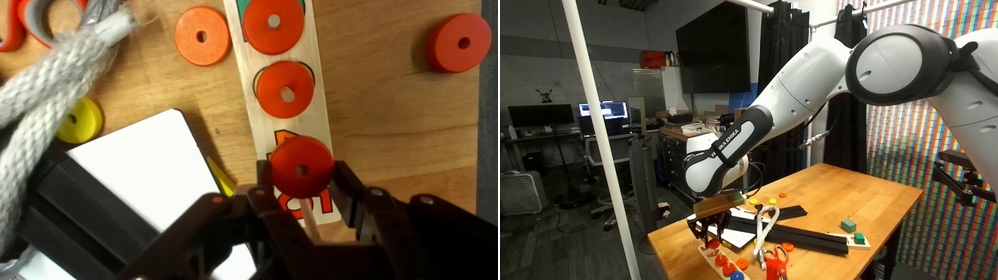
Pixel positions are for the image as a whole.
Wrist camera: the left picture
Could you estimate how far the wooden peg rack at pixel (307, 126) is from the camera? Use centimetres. 20.4
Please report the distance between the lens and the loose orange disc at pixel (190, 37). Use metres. 0.184
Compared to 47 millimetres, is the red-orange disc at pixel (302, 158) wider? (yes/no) no
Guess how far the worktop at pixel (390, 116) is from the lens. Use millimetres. 207
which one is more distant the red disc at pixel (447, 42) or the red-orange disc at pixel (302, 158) red disc
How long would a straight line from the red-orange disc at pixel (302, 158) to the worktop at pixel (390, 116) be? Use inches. 3.7
